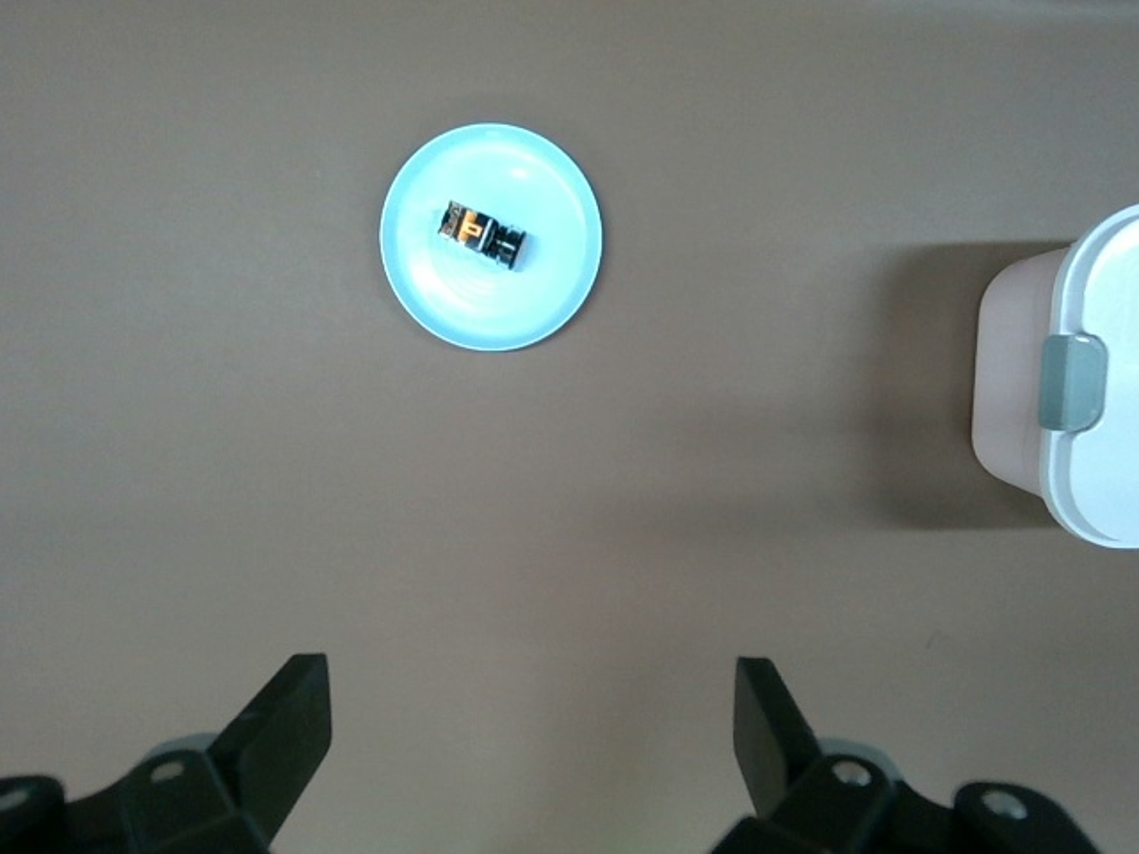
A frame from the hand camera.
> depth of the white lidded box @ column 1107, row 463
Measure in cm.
47 centimeters
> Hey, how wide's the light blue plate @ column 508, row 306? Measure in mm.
186 millimeters
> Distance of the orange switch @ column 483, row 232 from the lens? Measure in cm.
55 centimeters
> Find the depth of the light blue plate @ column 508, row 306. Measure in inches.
23 inches
